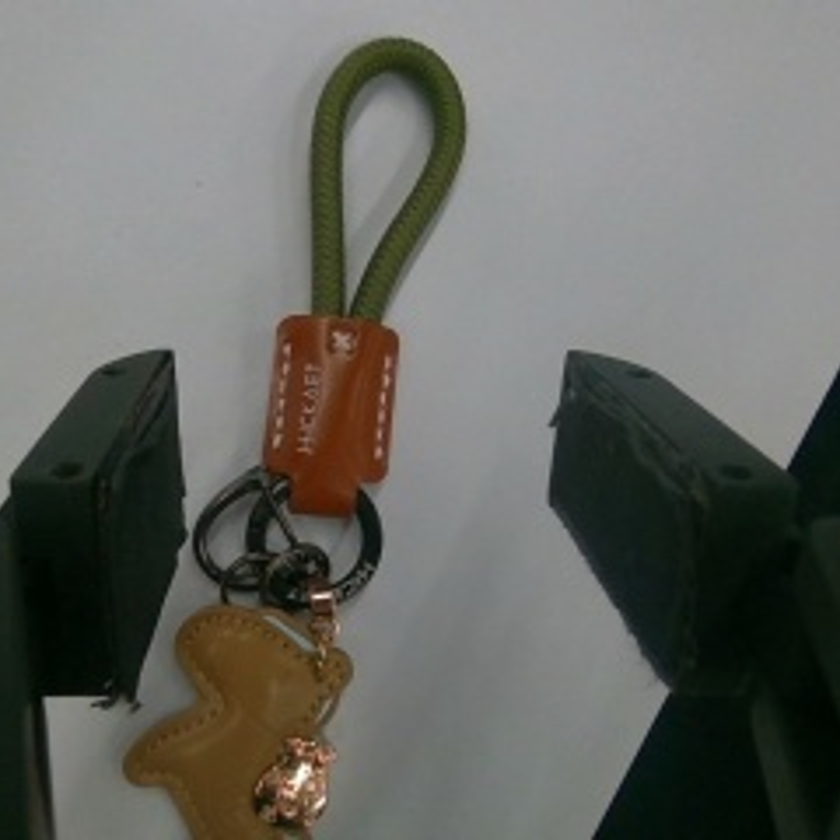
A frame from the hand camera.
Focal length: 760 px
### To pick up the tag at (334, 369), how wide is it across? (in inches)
Approximately 1 inch.

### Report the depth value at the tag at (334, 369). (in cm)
15 centimeters from the camera.

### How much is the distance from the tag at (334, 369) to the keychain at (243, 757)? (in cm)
I get 8 centimeters.

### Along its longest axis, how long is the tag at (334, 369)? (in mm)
Somewhere around 39 millimeters.

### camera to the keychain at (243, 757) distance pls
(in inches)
Close to 6 inches.

